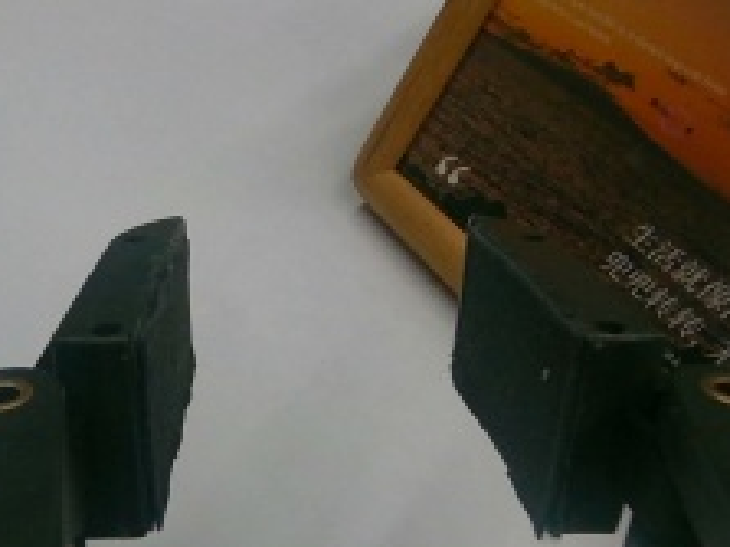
> Could you estimate how far the spot at [73, 178] is from the camera? Use millimeters.
approximately 236 mm
> What depth does the camera see the spot at [302, 224] at? Use millimeters.
approximately 237 mm
> Is it the spot at [571, 214] or the spot at [610, 489] that's closer to the camera?
the spot at [610, 489]
> For this image, determine the depth of the spot at [99, 411]. Use millimeters.
approximately 76 mm
> From the camera, how far is the spot at [116, 528]? Use millimeters.
approximately 81 mm
> Any idea how far the spot at [116, 528] is from the spot at [73, 178]? Use millimeters.
approximately 182 mm
